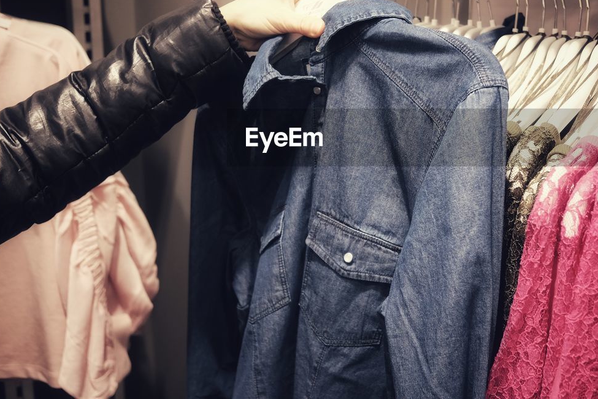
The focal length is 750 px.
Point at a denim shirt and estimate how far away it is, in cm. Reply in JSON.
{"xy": [351, 217], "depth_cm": 85.2}
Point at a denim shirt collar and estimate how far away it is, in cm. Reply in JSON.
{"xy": [332, 27], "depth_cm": 84.2}
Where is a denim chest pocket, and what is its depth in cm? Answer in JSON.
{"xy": [346, 283], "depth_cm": 85.4}
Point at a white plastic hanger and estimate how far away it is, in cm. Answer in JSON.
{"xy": [563, 59], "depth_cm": 92.0}
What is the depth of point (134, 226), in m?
1.206
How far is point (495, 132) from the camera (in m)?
0.740
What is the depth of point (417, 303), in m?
0.772
